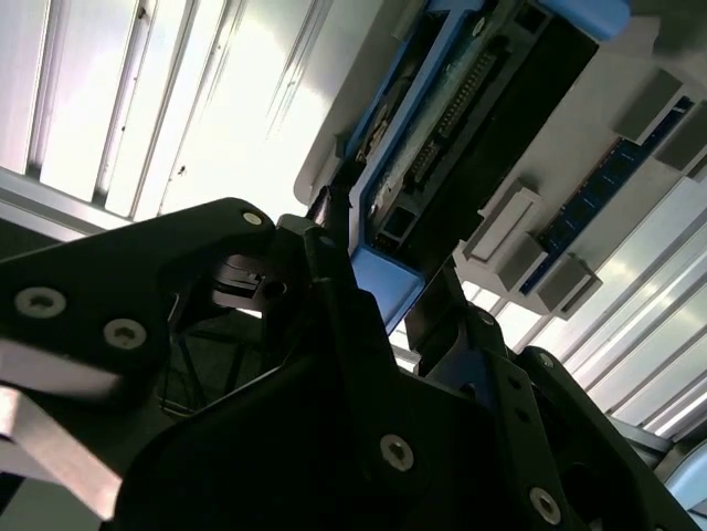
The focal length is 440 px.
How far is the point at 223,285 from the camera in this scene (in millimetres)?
104

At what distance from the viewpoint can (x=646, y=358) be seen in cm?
35.3

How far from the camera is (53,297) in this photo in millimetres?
63

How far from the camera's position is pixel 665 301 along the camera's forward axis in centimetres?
32.4

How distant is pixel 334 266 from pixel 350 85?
170 millimetres

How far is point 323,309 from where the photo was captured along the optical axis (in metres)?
0.088

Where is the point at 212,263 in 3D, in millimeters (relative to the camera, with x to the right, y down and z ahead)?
(-29, 0, 91)

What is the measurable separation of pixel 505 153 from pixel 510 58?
0.84 inches

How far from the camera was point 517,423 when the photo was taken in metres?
0.081

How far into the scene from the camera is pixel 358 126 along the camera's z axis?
0.795ft

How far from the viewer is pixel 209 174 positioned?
10.67 inches

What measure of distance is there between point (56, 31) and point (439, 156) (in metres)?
0.235

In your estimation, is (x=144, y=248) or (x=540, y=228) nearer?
(x=144, y=248)

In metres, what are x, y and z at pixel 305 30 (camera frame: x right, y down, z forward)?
(-0.024, -0.124, 0.231)

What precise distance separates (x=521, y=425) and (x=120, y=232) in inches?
3.27

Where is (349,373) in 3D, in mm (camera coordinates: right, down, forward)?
(0, 18, 73)

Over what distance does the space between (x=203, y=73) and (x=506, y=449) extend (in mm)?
242

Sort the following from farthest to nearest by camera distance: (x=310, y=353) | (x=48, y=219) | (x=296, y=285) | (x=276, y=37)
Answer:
(x=48, y=219) → (x=276, y=37) → (x=296, y=285) → (x=310, y=353)

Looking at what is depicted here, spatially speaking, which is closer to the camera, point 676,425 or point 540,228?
point 540,228

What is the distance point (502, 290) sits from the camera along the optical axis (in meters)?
0.307

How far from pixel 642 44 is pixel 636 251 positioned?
0.729ft

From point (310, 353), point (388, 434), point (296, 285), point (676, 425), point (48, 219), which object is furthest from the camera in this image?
point (676, 425)

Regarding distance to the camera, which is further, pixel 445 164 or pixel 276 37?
pixel 276 37
